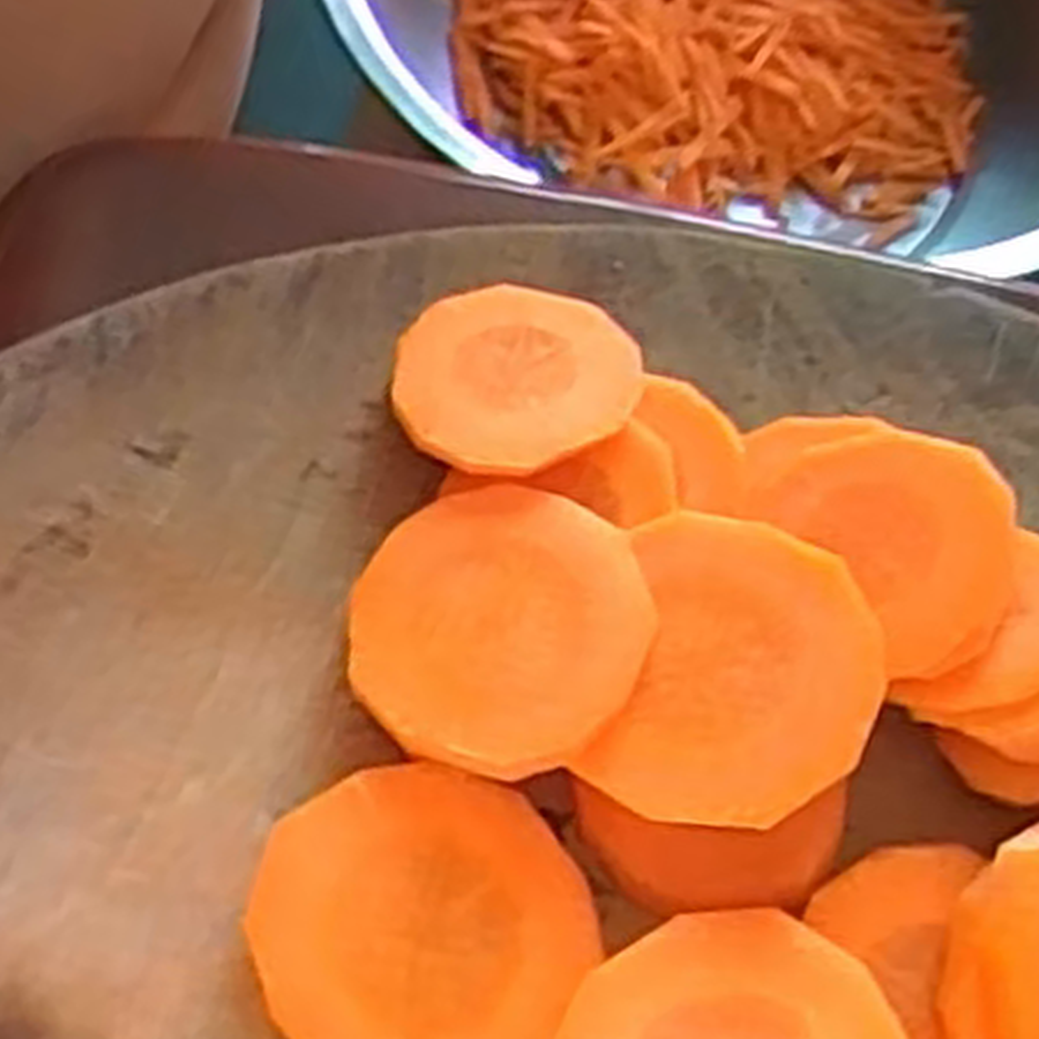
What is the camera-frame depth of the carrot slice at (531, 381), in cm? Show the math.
Edges: (390, 381), (644, 381)
True span across the line of sight ≈ 4.1 cm
Span in the image = 644 - 390 = 254 px
Focal length ≈ 1550 px
Depth = focal length × true span / span in the image = 1550 × 4.1 / 254 = 25.0 cm
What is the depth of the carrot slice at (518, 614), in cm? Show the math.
Edges: (346, 628), (655, 628)
True span across the line of sight ≈ 4.5 cm
Span in the image = 655 - 346 = 309 px
Depth = focal length × true span / span in the image = 1550 × 4.5 / 309 = 22.6 cm
